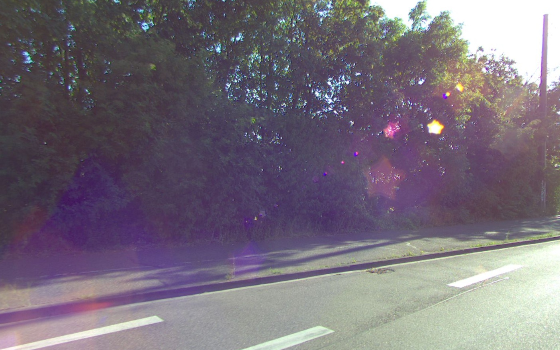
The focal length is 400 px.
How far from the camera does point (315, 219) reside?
41.8ft

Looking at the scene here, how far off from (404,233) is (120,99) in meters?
8.88

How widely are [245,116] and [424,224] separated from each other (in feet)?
28.5

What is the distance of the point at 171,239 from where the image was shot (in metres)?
9.68

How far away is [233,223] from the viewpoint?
10815 millimetres

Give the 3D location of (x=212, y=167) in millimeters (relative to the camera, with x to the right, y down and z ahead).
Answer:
(-1663, -163, 9777)

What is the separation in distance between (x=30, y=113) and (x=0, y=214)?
85.4 inches

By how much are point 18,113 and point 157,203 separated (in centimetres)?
323

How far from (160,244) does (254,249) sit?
88.9 inches

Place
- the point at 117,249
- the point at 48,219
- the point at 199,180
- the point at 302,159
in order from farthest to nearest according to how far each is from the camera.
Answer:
the point at 302,159
the point at 199,180
the point at 117,249
the point at 48,219

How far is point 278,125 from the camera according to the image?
11.5 metres

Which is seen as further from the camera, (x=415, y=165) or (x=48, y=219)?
(x=415, y=165)

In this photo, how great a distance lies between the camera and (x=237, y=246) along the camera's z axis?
934 centimetres

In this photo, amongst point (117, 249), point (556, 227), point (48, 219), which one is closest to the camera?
point (48, 219)

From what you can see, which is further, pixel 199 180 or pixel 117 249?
pixel 199 180

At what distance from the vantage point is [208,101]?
34.1 feet

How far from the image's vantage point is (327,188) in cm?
1242

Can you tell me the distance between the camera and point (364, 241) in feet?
34.2

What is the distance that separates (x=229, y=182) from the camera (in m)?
10.1

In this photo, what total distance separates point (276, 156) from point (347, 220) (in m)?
3.83

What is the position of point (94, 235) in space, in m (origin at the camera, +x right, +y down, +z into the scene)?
(-4.18, 1.33, 8.94)

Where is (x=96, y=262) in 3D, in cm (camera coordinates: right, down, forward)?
(-339, 155, 731)

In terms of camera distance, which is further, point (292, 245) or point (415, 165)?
point (415, 165)
